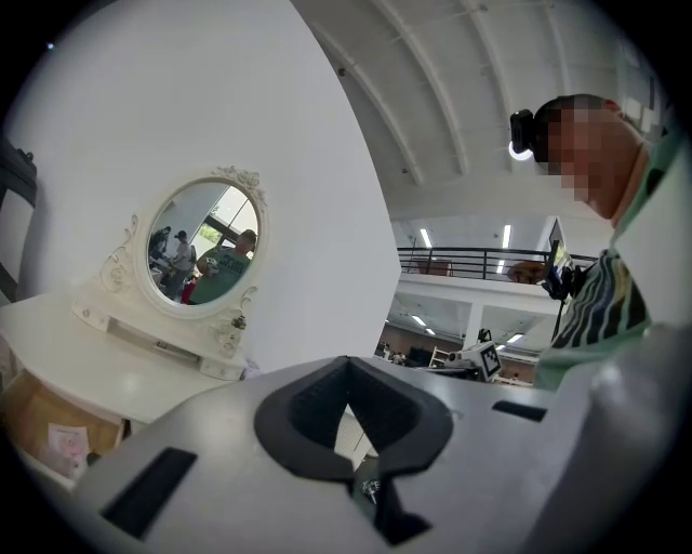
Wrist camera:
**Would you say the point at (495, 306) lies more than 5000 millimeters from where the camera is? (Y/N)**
N

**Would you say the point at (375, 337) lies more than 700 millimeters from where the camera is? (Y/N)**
Y

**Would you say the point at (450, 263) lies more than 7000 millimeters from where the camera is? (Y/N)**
N

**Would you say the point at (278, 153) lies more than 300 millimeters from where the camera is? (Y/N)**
Y

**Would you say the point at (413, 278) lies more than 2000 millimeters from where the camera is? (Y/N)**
Y

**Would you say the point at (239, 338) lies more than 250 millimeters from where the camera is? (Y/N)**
Y

